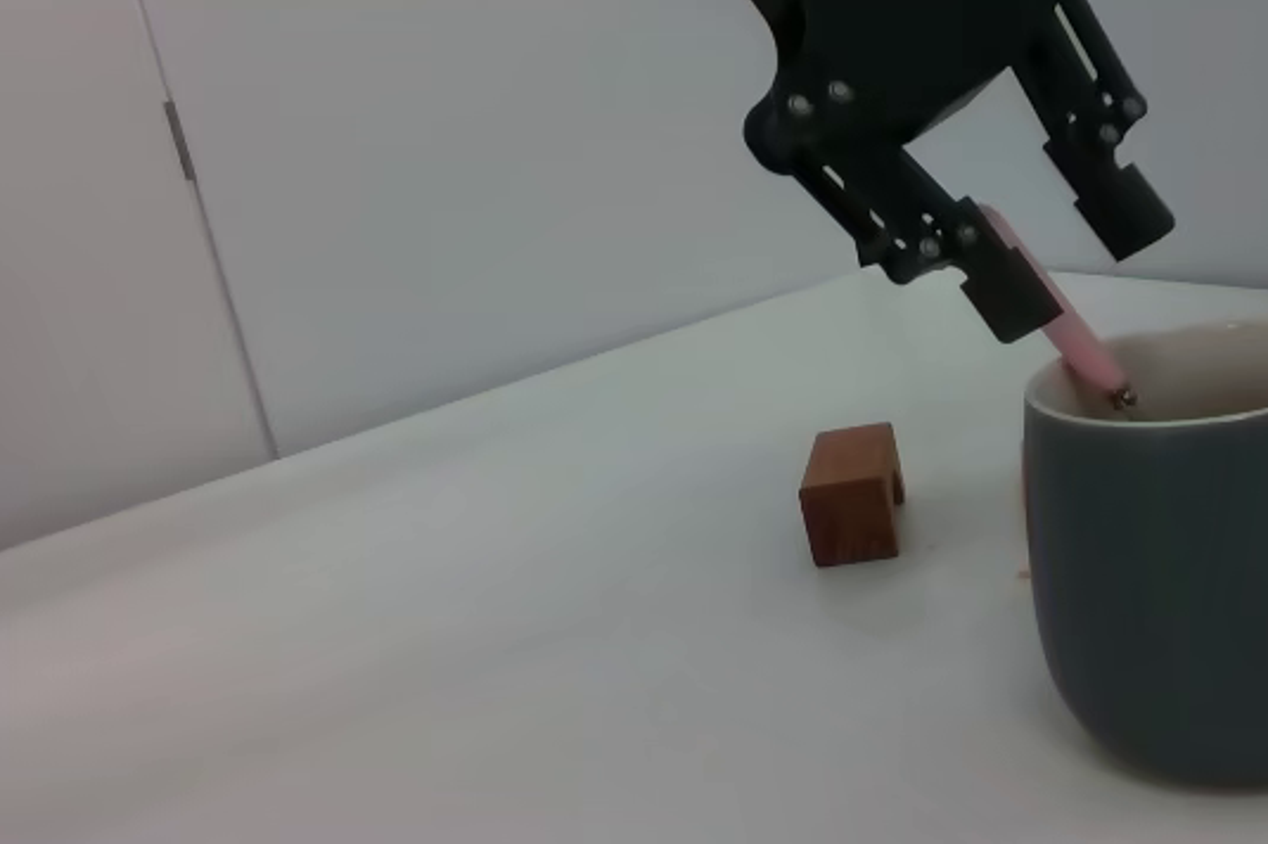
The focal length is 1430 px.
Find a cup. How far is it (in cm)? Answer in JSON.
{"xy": [1243, 558], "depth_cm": 30.4}
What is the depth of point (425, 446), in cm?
78.7
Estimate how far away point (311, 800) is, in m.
0.419
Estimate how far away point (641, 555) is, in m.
0.554
